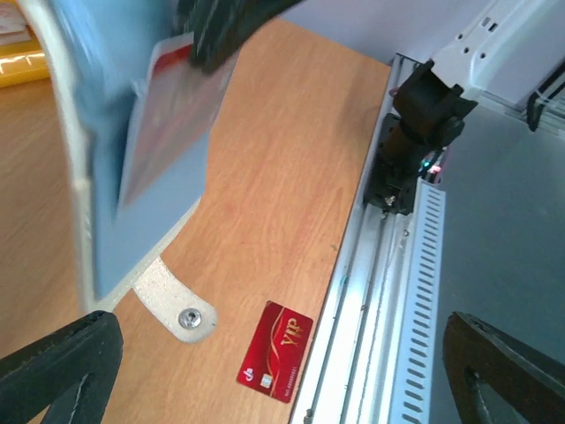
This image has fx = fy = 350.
To place the red card at pixel (269, 370) at the thin card at pixel (179, 97), which direction across the image would it travel, left or right?
(1) left
(2) right
1

In the photo, compared with the thin card at pixel (179, 97), is the red card at pixel (269, 370) down or up?
(1) up
(2) down
2

Does the red card at pixel (269, 370) lie farther from the camera than the thin card at pixel (179, 97), or closer to it?
(1) closer
(2) farther
2

Robot gripper fingers open to 3 cm: is the red card at pixel (269, 370) narrow enough to fit between them?
(1) No
(2) Yes
1

